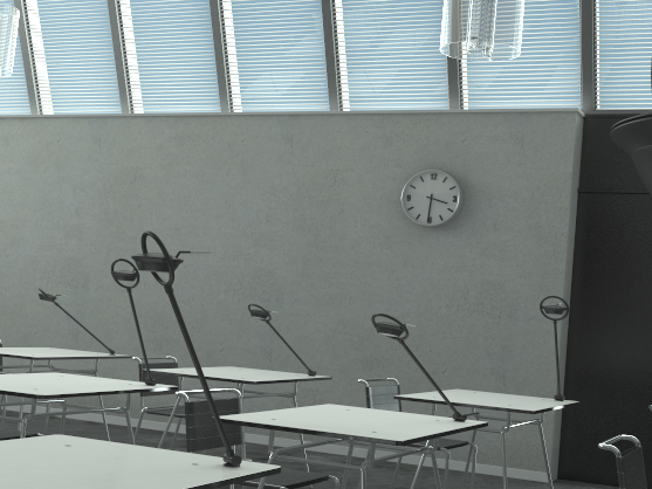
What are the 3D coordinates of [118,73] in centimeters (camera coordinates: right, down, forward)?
(-175, -145, 888)

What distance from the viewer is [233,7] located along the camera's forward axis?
8296 mm

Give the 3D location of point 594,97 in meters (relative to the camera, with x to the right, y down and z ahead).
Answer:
(1.87, -1.03, 7.17)

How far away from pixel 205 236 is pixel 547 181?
2749 millimetres

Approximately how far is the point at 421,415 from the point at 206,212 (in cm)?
445

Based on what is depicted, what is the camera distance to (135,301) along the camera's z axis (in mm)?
8452

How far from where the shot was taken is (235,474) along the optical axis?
2409mm

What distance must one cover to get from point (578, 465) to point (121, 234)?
406 centimetres

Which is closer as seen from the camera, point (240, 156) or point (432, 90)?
point (432, 90)

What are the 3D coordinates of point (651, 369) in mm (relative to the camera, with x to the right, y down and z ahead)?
(2171, 832, 6830)

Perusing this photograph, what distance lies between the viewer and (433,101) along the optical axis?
304 inches

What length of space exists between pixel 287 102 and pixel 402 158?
124 cm

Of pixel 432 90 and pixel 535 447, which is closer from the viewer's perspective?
pixel 535 447

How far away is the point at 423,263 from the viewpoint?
739 centimetres

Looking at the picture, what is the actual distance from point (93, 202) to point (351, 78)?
8.05 ft

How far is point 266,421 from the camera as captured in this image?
352 cm

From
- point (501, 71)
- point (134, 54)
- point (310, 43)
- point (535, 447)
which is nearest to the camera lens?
point (535, 447)

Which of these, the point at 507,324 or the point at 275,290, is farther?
the point at 275,290

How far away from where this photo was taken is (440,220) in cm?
730

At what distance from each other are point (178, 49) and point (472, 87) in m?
2.55

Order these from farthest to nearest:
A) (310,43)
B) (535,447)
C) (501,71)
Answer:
(310,43), (501,71), (535,447)

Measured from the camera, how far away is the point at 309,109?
26.8ft

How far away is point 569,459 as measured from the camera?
703 centimetres
